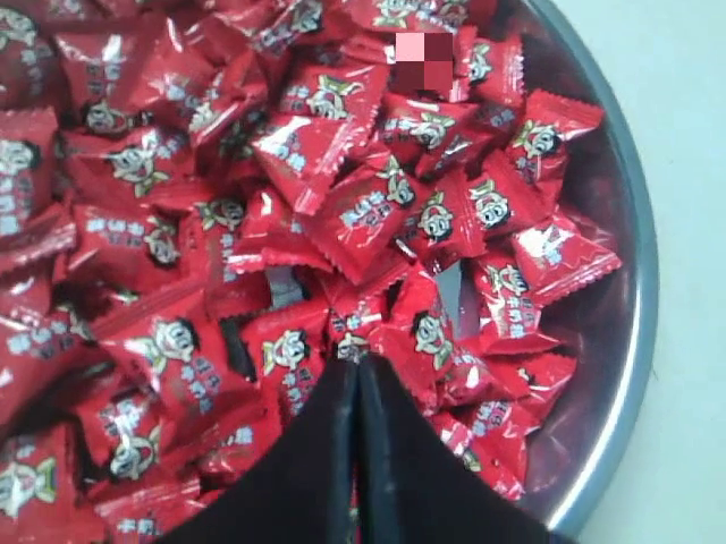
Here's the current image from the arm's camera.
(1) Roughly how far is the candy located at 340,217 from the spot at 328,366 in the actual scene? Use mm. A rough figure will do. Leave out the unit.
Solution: 61
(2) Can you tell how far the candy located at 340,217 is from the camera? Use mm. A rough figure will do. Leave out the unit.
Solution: 161
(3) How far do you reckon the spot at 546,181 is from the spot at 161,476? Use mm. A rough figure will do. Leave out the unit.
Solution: 144
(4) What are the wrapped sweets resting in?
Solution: They are in a round metal bowl.
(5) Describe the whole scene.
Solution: Many small sweets in shiny red wrappers, printed with a cartoon face, fill a round metal container. Dark gripper jaws reach in from the bottom of the view, and a pale surface shows on the right.
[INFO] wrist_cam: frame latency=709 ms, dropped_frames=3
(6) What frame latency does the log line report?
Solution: 709 ms
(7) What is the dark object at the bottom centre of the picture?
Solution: It looks like the dark jaws of the gripper.
